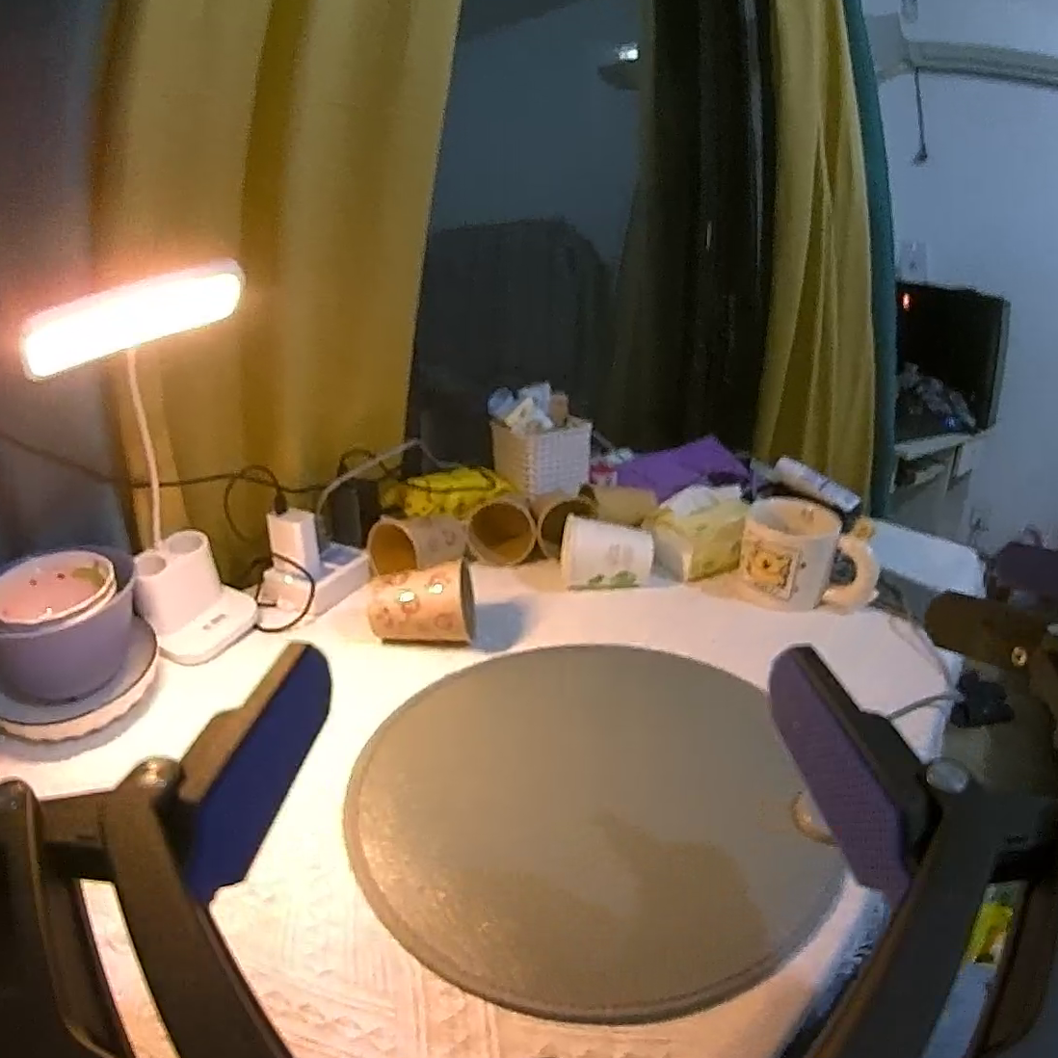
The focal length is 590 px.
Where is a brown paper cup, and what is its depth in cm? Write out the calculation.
Pixel: (417, 607)
Edges: (421, 569), (421, 642)
Size in the image = 642 - 569 = 73 px
True size ≈ 6.1 cm
Depth = focal length * true size / size in the image = 590 * 6.1 / 73 = 49.3 cm
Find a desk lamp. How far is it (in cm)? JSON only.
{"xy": [188, 607], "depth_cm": 45.3}
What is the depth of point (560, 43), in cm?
91.6
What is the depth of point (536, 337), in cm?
105.6
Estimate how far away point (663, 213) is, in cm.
124.1
